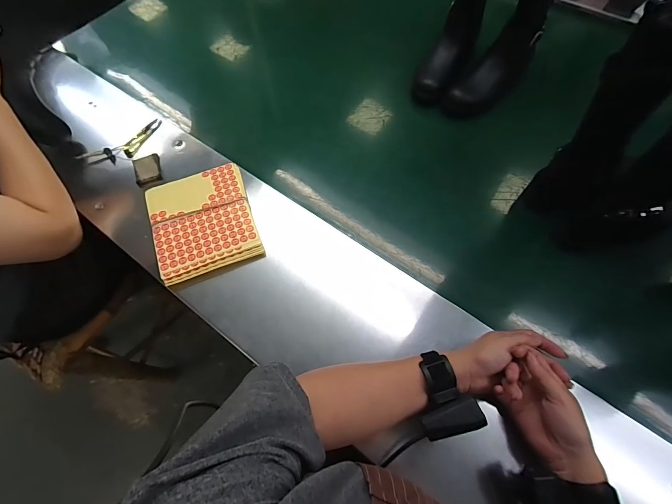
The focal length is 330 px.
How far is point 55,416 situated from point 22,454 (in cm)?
15.2

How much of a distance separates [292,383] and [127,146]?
22.43 inches

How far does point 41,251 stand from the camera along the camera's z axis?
0.494 m

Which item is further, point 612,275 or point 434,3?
point 434,3

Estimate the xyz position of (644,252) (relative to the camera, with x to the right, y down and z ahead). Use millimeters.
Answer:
(491, 0, 527)

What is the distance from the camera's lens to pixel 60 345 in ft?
2.410

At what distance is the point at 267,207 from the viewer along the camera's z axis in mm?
1722

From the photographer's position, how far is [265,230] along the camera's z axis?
1.767 m

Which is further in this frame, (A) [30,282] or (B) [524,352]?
(A) [30,282]

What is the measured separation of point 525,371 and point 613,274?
12.00 inches

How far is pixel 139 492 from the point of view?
0.577ft

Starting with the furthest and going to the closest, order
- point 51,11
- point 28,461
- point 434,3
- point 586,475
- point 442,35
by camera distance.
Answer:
point 28,461
point 434,3
point 442,35
point 51,11
point 586,475

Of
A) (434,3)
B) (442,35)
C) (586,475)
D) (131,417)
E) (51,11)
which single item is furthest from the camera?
(131,417)

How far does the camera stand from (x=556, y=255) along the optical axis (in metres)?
0.634

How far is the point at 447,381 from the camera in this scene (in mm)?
399

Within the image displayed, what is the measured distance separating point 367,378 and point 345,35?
1346 millimetres

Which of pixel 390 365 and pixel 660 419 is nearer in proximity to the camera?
pixel 390 365

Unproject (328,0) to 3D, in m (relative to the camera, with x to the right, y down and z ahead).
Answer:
(-0.030, -0.968, 1.277)

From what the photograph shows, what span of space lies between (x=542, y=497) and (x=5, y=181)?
822mm

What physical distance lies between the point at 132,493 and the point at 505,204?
68.9 cm

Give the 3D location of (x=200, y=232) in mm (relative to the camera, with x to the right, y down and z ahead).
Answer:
(-219, -31, 537)

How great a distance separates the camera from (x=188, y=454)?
0.705 feet

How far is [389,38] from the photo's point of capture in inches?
46.41
